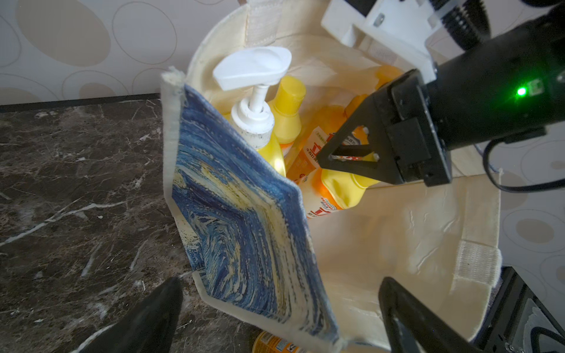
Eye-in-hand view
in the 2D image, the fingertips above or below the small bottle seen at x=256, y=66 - Below.
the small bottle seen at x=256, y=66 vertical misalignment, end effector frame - 3.5 inches up.
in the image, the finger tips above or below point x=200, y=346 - Above.
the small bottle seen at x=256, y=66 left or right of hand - Left.
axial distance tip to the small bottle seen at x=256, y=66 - 2.7 inches.
